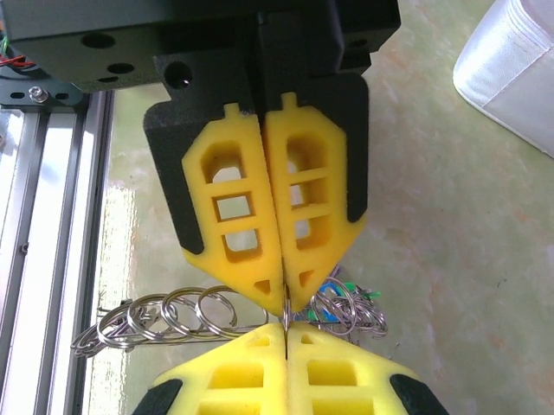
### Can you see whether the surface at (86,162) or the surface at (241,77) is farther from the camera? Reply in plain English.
For the surface at (86,162) versus the surface at (241,77), the deeper object is the surface at (86,162).

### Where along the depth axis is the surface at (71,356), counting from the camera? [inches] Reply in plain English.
The surface at (71,356) sits 9.2 inches from the camera.

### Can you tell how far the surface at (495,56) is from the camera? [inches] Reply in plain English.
Seen from the camera, the surface at (495,56) lies at a depth of 12.1 inches.

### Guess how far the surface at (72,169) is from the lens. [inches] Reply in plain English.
The z-distance from the camera to the surface at (72,169) is 11.0 inches.

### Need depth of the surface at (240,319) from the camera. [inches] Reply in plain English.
Along the camera's viewing axis, the surface at (240,319) is 10.1 inches out.

